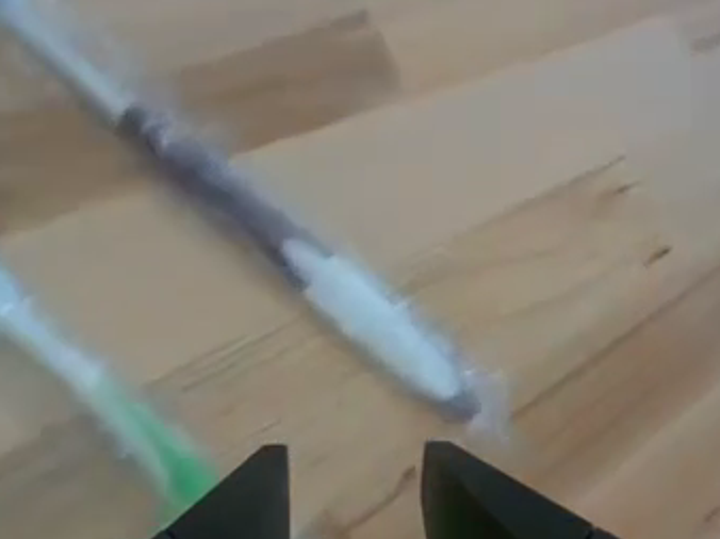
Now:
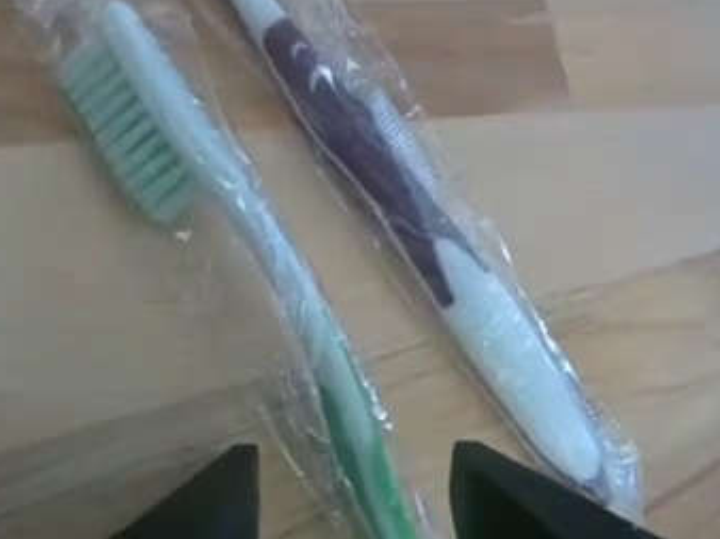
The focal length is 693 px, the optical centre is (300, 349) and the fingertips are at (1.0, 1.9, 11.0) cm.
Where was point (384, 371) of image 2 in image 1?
[260, 350]
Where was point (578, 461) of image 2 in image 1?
[442, 386]
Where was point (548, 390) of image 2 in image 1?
[402, 338]
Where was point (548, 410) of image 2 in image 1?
[406, 354]
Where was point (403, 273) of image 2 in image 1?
[264, 269]
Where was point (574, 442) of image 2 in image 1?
[435, 373]
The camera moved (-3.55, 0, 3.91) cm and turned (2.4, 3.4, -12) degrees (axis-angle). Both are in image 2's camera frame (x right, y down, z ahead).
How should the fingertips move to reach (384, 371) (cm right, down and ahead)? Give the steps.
Match in image 1: (260, 350)
Lens distortion: small
With the camera's turn undone = (260, 350) rotated by (-2.4, -3.4, 12) degrees = (216, 366)
Disparity in x = 216 - 384 = -168 px
Pixels from centre = 216 - 300 = -84 px
Depth = (focal length * move right - pixels from centre * move ahead) / disparity = (693 * (-3.55) - (-84) * 3.91) / (-168) = (-2460.15 - (-328.44)) / (-168) = -2131.71 / (-168) = 12.7 cm
Right of the camera = (x - centre x) * depth / focal length = (384 - 300) * 12.7 / 693 = 1.5 cm
Down from the camera = (y - centre y) * depth / focal length = (371 - 349) * 12.7 / 693 = 0.4 cm
From the fingertips = (right, down, depth) - fingertips = (1.5, 0.4, 12.7) - (1.0, 1.9, 11.0) = (0.5, -1.5, 1.7) cm
Would closing now pinch that exact spot? no
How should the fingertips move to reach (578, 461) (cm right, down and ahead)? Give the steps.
Match in image 1: (442, 386)
Lens distortion: small
With the camera's turn undone = (442, 386) rotated by (-2.4, -3.4, 12) degrees = (387, 439)
Disparity in x = 387 - 578 = -191 px
Pixels from centre = 387 - 300 = 87 px
Depth = (focal length * move right - pixels from centre * move ahead) / disparity = (693 * (-3.55) - 87 * 3.91) / (-191) = (-2460.15 - 340.17) / (-191) = -2800.32 / (-191) = 14.7 cm
Right of the camera = (x - centre x) * depth / focal length = (578 - 300) * 14.7 / 693 = 5.9 cm
Down from the camera = (y - centre y) * depth / focal length = (461 - 349) * 14.7 / 693 = 2.4 cm
From the fingertips = (right, down, depth) - fingertips = (5.9, 2.4, 14.7) - (1.0, 1.9, 11.0) = (4.9, 0.5, 3.7) cm
Would closing now pinch that exact spot? no
